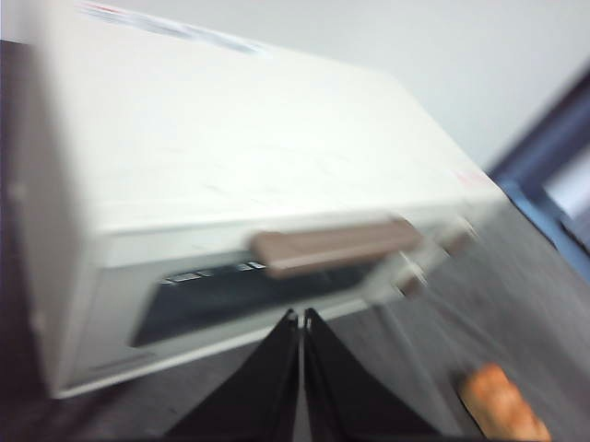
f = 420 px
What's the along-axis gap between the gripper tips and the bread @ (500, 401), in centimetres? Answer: Estimated 24.8 centimetres.
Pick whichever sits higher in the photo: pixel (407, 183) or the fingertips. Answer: Pixel (407, 183) is higher in the photo.
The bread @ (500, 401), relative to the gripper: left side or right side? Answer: Hmm, right.
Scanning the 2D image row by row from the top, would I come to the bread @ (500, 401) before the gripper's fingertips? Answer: No.
